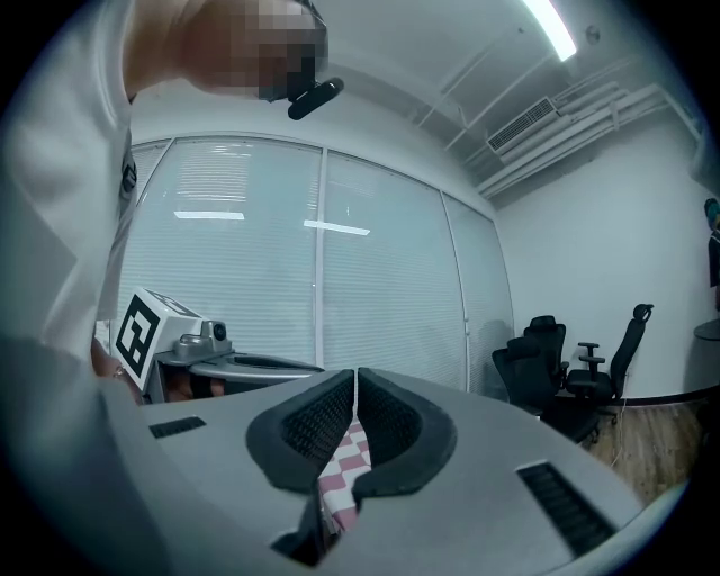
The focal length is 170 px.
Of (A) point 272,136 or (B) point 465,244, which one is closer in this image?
(A) point 272,136

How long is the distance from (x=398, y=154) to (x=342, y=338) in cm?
156.6

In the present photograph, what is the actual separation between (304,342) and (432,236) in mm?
1135

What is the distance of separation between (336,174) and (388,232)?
506mm

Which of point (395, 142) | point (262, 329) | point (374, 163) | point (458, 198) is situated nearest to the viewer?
point (262, 329)

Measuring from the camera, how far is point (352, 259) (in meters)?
0.908

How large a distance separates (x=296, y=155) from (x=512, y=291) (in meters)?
2.621

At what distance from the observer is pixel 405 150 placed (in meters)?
1.350

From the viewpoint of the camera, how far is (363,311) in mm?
877

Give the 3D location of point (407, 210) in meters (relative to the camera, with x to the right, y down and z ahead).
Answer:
(0.339, -0.550, 1.168)

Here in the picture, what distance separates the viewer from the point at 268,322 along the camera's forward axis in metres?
0.685

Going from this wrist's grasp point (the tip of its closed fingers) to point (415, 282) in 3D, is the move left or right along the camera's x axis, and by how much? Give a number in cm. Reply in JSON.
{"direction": "right", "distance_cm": 35.1}

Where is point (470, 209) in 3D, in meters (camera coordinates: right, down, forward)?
(1.230, -0.856, 1.632)

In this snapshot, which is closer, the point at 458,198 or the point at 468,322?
the point at 468,322

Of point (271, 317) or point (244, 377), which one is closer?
point (244, 377)

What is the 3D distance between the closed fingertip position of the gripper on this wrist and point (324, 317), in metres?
0.709

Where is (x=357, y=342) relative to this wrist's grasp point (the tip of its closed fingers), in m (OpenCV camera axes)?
(-0.015, 0.233, 0.722)

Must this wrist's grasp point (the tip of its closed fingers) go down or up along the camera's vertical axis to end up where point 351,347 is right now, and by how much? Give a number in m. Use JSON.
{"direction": "down", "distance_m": 0.252}

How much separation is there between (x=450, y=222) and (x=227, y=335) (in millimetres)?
1755

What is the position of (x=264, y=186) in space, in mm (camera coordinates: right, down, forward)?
(-531, -547, 782)

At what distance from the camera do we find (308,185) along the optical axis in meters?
0.889

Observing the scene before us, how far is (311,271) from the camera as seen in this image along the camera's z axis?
804 mm

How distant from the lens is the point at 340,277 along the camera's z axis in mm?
860

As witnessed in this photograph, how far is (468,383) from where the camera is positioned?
1.096 m

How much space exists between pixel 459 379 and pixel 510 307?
1.257 meters

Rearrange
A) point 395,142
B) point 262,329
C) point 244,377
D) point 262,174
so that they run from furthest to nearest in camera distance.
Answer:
1. point 395,142
2. point 262,174
3. point 262,329
4. point 244,377

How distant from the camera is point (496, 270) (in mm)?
1612
